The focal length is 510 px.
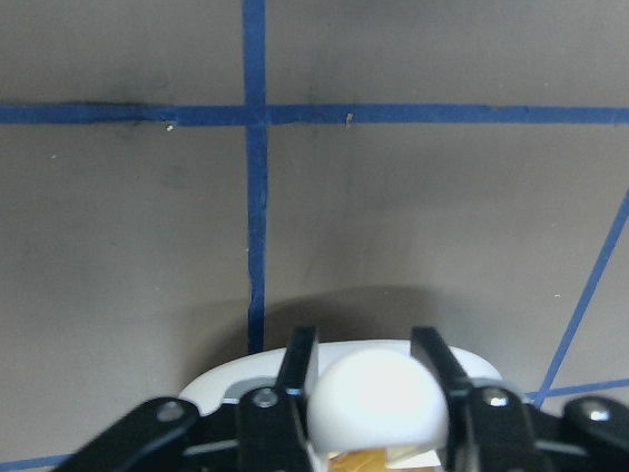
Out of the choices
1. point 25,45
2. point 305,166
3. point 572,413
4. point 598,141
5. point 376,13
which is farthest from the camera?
point 598,141

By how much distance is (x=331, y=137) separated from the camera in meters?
0.257

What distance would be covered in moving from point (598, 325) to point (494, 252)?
129mm

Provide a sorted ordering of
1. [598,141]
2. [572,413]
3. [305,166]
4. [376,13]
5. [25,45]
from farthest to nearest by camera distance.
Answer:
[598,141]
[305,166]
[376,13]
[25,45]
[572,413]

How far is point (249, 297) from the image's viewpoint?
29.9cm

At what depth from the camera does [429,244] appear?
306mm

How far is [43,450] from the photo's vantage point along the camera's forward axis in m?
0.328

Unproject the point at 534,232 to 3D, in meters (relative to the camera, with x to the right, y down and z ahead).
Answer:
(0.138, -0.002, 0.318)

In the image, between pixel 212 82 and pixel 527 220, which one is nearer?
pixel 212 82

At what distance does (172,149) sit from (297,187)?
0.065 metres

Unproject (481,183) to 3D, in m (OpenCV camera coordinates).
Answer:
(0.095, -0.030, 0.290)

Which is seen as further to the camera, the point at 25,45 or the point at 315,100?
the point at 315,100

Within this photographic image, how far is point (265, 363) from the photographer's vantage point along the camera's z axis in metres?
0.273

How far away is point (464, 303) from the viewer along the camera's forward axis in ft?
1.110

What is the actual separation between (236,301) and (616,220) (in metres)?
0.247

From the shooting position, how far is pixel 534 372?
1.285 ft

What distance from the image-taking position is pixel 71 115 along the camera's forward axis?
227 mm

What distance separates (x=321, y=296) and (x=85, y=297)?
130mm

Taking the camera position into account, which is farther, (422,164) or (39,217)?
(422,164)

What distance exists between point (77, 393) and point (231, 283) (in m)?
0.117

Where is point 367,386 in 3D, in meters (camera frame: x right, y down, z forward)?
(0.013, 0.036, 0.123)

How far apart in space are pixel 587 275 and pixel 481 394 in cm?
29.0

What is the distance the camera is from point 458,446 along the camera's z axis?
0.111m
